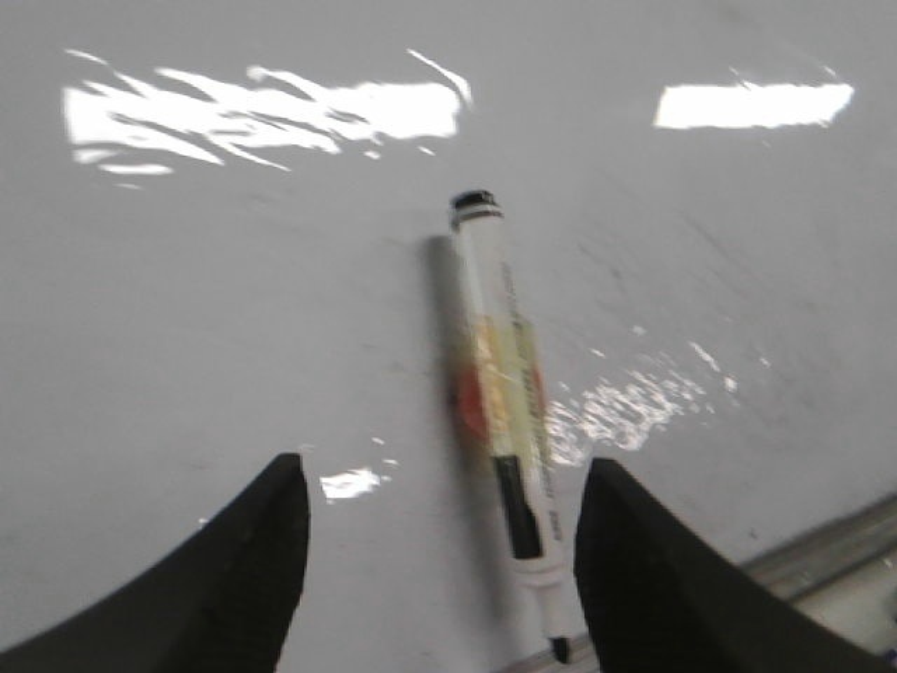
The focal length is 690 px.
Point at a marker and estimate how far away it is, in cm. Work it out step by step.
Location: (512, 398)
Opposite edges: (487, 432), (543, 422)
Apparent span = √((543 - 487)² + (432 - 422)²) = 57 px
Physical span ≈ 1.6 cm
Depth = focal length · physical span / apparent span = 690 · 1.6 / 57 = 19.4 cm
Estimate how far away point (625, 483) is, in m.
0.102
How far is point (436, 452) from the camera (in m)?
0.211
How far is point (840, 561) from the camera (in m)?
0.263
